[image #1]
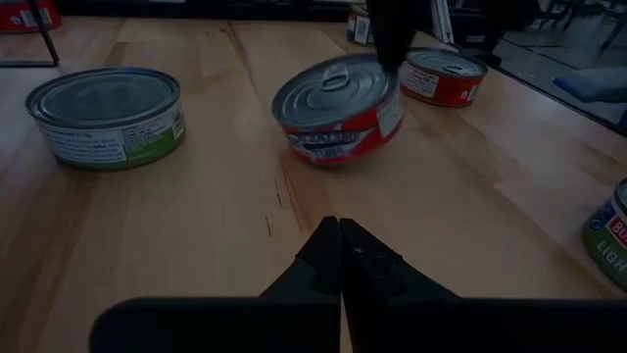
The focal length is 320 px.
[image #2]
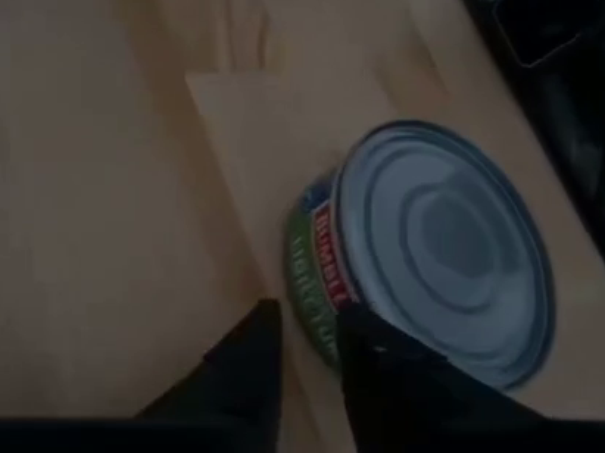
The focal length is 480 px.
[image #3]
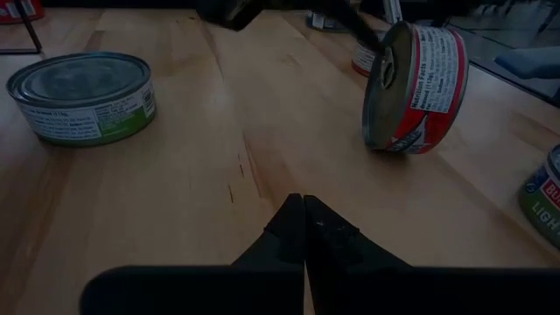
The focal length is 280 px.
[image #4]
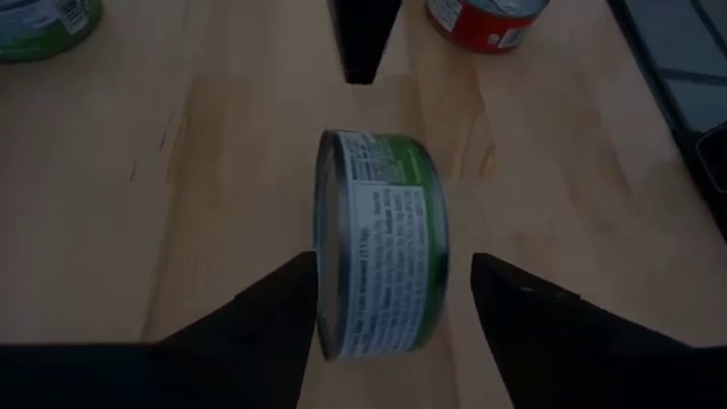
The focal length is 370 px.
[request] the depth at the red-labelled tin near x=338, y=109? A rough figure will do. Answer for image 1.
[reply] Approximately 19cm
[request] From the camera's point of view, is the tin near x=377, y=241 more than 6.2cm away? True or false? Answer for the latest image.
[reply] True
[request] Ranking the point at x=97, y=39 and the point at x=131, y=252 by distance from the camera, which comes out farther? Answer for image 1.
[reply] The point at x=97, y=39
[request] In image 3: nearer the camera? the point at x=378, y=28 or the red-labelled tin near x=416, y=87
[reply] The red-labelled tin near x=416, y=87
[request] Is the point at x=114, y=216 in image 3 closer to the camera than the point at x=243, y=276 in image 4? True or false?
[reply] True
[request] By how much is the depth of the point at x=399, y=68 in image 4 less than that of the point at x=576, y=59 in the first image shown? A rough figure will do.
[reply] 324cm
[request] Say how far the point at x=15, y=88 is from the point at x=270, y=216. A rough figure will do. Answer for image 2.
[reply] Approximately 8cm
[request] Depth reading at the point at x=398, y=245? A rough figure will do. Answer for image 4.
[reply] Approximately 11cm
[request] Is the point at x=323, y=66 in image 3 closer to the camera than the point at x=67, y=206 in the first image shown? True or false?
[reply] False
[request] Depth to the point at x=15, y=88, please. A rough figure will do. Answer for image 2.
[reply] Approximately 12cm
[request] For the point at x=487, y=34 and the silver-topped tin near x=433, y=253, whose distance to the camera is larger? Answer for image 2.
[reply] The point at x=487, y=34
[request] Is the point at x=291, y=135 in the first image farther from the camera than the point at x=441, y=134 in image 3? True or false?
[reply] True
